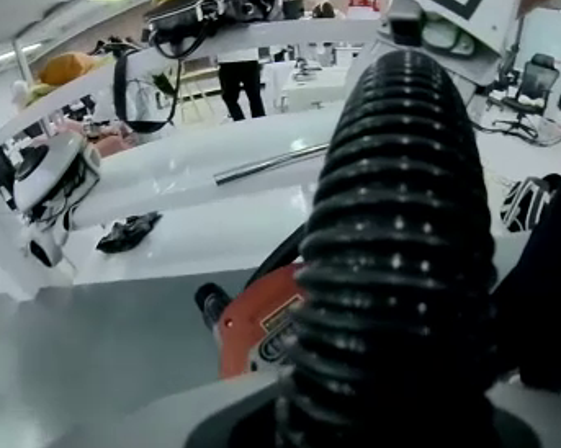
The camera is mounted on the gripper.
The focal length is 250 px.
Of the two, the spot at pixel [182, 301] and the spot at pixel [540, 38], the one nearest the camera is the spot at pixel [182, 301].
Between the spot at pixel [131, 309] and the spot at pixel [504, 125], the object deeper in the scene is the spot at pixel [504, 125].
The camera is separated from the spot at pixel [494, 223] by 117.5 cm.
